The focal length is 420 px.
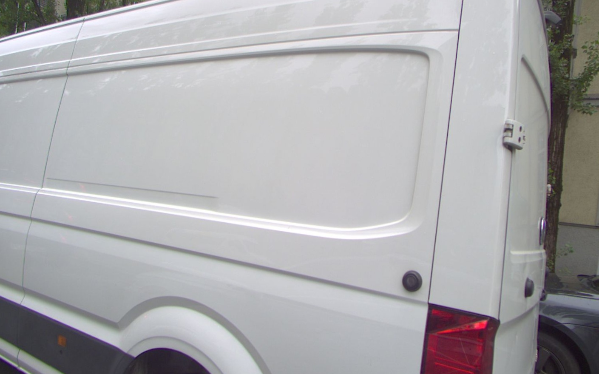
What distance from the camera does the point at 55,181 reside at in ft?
8.55

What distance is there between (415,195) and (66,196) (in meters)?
2.08

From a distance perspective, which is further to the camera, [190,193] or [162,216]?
[162,216]

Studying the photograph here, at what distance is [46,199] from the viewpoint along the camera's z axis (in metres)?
2.57

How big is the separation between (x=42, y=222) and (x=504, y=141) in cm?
250

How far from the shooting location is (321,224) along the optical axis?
1.57 metres

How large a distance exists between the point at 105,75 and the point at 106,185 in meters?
0.64

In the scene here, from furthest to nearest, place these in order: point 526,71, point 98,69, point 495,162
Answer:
point 98,69, point 526,71, point 495,162

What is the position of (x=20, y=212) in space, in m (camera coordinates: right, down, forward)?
(-1.73, 0.16, 2.70)

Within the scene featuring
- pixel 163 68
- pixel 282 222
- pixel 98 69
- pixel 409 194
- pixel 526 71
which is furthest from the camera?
pixel 98 69

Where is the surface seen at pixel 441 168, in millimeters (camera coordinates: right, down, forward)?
(472, -58, 1369)

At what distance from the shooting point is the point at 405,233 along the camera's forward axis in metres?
1.38

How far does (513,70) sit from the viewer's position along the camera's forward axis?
49.0 inches

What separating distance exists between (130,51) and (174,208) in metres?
0.98

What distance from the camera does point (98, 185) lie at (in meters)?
2.35

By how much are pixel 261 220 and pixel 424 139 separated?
72cm

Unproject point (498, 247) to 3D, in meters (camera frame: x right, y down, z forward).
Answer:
(0.60, 0.17, 1.22)

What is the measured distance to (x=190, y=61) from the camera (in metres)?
2.13

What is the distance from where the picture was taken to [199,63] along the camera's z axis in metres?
2.08

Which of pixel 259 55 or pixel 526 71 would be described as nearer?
pixel 526 71

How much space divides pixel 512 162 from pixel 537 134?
157mm

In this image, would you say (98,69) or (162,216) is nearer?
(162,216)

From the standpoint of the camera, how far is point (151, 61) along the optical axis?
2258 mm
